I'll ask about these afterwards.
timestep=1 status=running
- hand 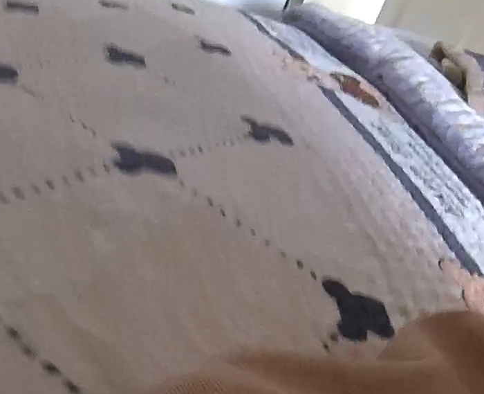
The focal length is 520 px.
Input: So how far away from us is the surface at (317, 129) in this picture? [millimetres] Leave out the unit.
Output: 685
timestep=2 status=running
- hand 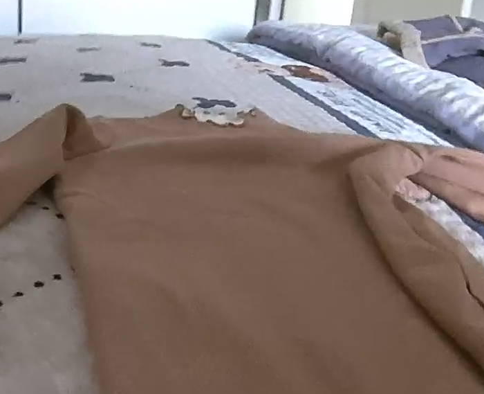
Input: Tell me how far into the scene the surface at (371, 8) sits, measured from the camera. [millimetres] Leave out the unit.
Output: 2689
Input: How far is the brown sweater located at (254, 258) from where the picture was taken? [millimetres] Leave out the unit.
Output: 325
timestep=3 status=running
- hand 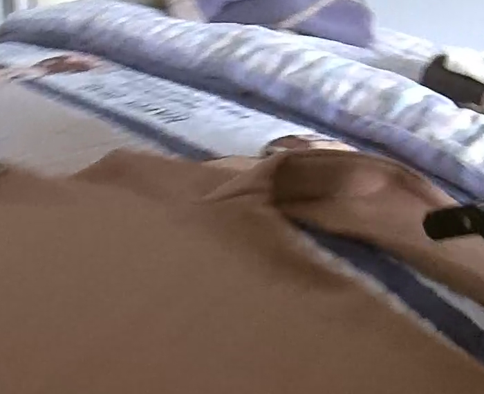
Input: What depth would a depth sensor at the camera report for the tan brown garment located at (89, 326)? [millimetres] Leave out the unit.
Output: 256
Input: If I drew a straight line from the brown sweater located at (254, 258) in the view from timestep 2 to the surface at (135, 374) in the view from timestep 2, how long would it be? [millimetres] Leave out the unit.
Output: 133
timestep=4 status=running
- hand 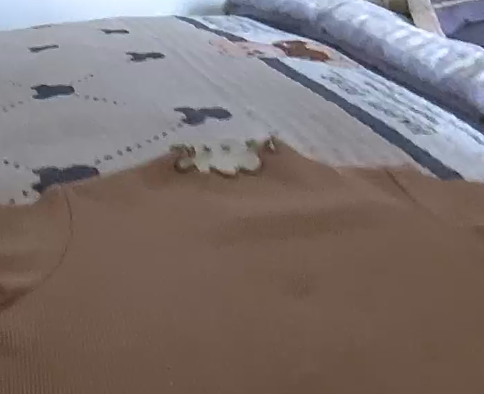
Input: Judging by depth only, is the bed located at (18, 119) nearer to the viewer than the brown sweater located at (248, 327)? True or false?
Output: False
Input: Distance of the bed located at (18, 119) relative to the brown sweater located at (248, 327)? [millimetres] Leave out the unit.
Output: 414
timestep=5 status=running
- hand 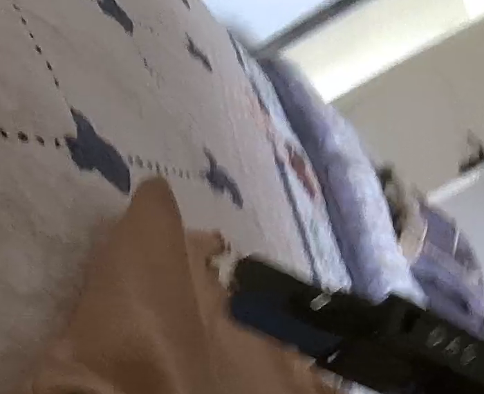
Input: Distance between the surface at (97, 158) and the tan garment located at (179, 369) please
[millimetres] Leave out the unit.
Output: 156
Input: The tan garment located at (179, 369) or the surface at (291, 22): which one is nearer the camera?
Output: tan garment located at (179, 369)
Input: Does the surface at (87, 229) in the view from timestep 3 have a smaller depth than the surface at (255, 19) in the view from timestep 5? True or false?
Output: True
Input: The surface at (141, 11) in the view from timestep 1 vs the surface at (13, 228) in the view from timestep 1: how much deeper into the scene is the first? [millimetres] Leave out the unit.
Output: 604
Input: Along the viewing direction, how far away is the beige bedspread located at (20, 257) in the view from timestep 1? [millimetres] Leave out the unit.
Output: 284
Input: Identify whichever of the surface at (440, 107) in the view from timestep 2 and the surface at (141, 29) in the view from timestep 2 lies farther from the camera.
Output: surface at (141, 29) in the view from timestep 2
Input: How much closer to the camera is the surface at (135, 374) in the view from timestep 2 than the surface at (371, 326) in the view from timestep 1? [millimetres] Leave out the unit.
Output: 158
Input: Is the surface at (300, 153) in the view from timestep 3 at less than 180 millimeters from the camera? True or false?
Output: False
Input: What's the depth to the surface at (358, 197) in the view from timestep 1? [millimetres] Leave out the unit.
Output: 548
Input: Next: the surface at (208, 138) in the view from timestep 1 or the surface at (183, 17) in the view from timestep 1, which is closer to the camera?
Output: surface at (208, 138) in the view from timestep 1
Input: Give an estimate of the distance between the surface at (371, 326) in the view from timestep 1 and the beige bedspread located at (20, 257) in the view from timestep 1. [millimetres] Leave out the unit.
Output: 248
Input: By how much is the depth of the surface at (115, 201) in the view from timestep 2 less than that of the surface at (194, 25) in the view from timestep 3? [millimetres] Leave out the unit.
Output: 470
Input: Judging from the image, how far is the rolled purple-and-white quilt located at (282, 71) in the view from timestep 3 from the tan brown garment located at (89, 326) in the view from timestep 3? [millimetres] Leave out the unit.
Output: 497
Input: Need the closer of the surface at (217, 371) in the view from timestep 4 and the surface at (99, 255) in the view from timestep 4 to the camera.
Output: surface at (217, 371) in the view from timestep 4
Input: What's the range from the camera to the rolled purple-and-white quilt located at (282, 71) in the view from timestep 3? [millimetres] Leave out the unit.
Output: 674
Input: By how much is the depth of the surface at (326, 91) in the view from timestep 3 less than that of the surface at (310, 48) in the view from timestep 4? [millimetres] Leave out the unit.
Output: 317
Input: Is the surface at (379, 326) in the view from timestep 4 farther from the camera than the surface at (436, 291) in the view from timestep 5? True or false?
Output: False
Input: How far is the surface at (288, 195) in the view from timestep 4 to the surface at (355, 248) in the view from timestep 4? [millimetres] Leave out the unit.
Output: 76
